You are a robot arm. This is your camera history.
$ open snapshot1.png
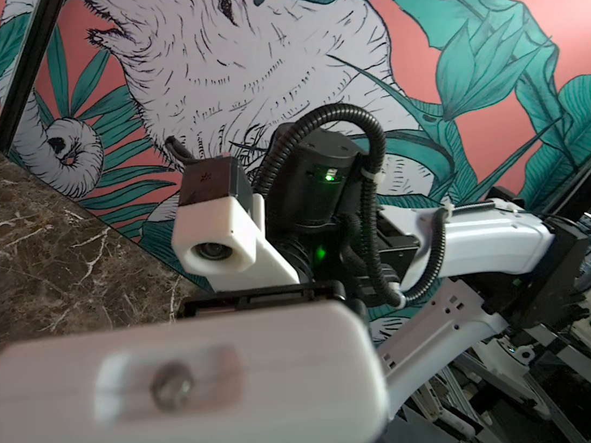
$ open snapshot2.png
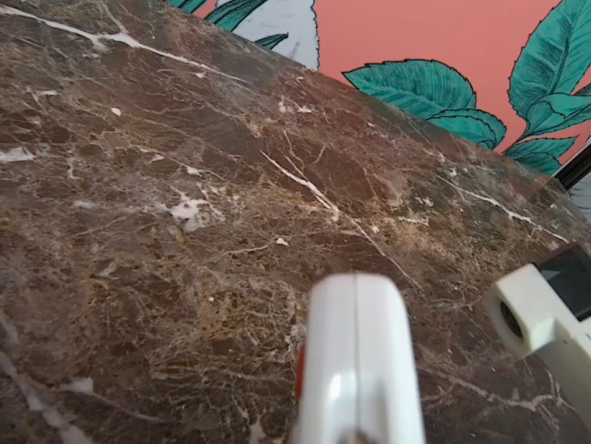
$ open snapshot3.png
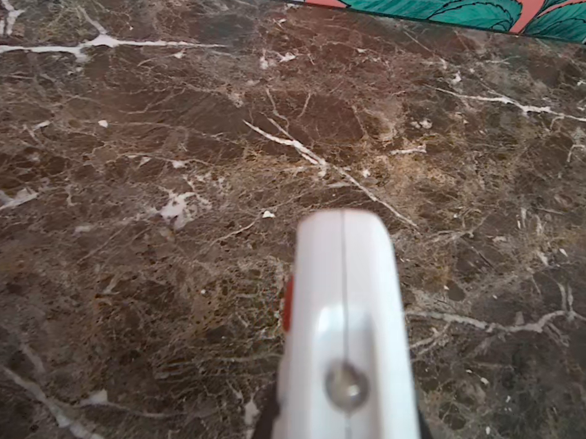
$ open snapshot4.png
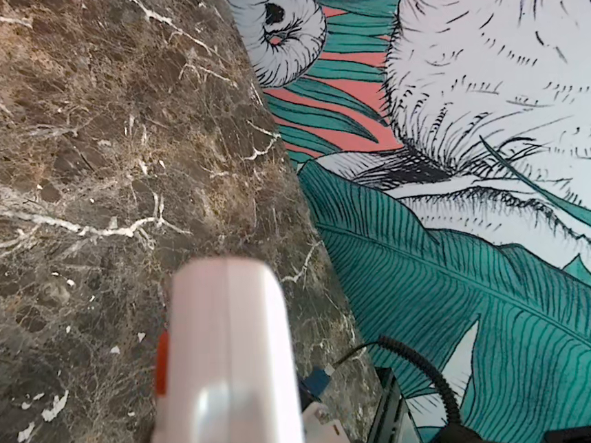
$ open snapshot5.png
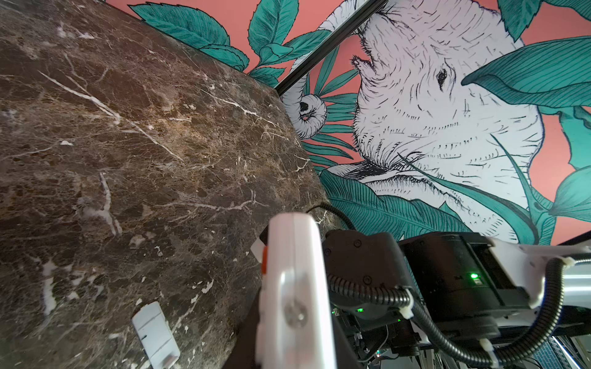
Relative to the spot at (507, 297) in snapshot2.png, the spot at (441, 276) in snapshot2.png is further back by 7.6 inches.
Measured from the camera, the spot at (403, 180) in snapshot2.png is 17.3 inches away.
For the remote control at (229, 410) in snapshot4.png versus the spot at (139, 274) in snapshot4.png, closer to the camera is the remote control at (229, 410) in snapshot4.png.
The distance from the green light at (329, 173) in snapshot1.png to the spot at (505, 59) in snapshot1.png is 23.9 inches.
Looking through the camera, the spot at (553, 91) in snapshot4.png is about 28.2 inches away.
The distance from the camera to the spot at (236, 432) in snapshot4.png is 2.5 inches.
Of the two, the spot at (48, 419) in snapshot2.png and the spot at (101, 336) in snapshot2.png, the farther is the spot at (101, 336) in snapshot2.png.
